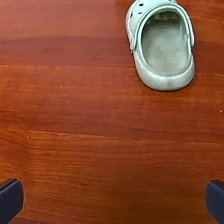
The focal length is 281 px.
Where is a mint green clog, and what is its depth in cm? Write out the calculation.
Pixel: (161, 42)
Opposite edges: (129, 47), (194, 35)
Size in the image = sqrt((194 - 129)^2 + (47 - 35)^2) = 66 px
True size ≈ 8.2 cm
Distance from the camera = focal length * true size / size in the image = 281 * 8.2 / 66 = 34.9 cm
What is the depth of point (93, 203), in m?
0.266
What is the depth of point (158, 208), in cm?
26.0
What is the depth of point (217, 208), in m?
0.112
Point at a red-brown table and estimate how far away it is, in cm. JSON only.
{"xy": [47, 87], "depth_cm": 35.2}
